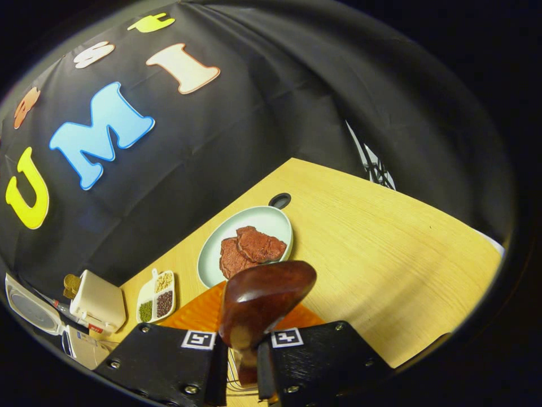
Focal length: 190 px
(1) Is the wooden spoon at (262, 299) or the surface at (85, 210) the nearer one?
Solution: The wooden spoon at (262, 299)
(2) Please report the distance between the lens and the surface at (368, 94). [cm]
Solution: About 37.9 cm
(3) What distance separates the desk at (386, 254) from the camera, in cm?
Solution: About 19.9 cm
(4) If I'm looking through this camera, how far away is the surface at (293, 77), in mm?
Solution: About 492 mm
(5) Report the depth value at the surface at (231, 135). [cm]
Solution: About 53.1 cm
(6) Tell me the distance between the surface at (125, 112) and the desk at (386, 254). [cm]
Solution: About 74.5 cm
